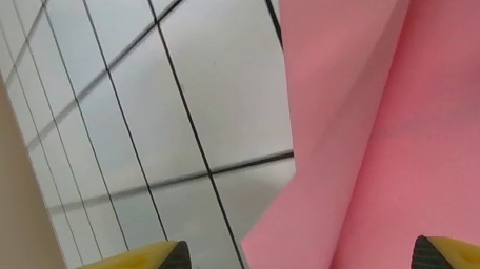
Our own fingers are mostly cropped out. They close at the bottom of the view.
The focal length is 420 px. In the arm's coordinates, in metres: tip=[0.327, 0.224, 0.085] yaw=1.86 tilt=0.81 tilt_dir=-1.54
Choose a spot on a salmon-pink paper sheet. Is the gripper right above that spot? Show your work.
Salmon-pink paper sheet: at (396, 66)
Where the gripper would land: (451, 163)
Gap right in the image ≈ -0.023 m
Gap up in the image ≈ 0.032 m
Image right, in the arm's axes = (cos(yaw), sin(yaw)) = (cos(1.86), sin(1.86)) = (-0.285, 0.958)
Image up, in the arm's axes = (-sin(yaw), cos(yaw)) = (-0.958, -0.285)
Move = gap right · image right + gap up · image up = -0.023 · (-0.285, 0.958) + 0.032 · (-0.958, -0.285) = (-0.024, -0.031) m
New position = tip + move = (0.327, 0.224) + (-0.024, -0.031) = (0.303, 0.193) m
Length of the move = √((-0.024)² + (-0.031)²) = 0.039 m
Lined up (within 0.02 m)? 0.039 ≥ 0.02, so no
